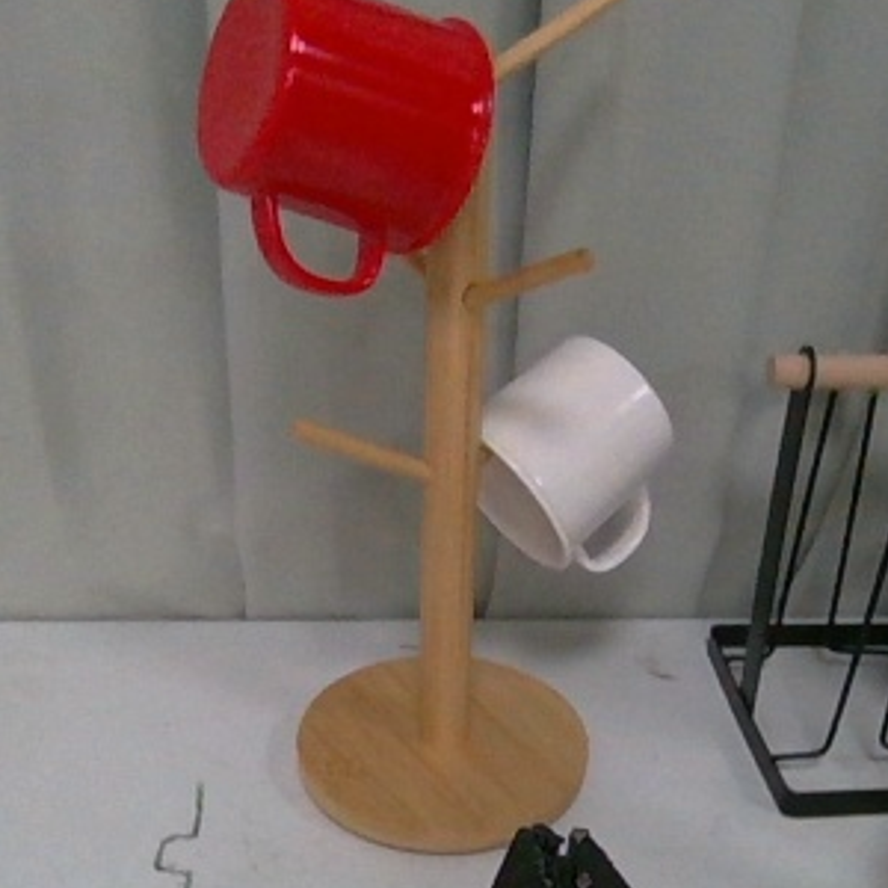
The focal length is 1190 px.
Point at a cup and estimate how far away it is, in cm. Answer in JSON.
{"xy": [347, 105], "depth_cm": 33.8}
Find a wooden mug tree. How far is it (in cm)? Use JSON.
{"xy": [439, 750], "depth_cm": 51.0}
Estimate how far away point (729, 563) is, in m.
0.608
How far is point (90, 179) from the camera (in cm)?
47.3
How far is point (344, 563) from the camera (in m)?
0.594
